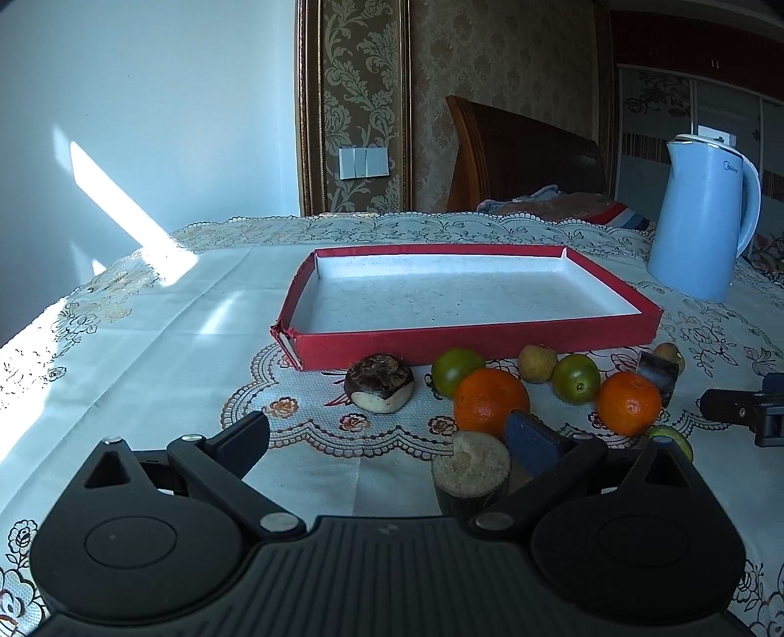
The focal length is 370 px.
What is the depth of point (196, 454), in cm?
8.2
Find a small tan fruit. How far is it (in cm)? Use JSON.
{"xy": [537, 361], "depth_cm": 22.7}
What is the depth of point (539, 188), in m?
1.550
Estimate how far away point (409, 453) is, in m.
0.190
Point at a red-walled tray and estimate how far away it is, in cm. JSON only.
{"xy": [415, 302], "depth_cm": 35.1}
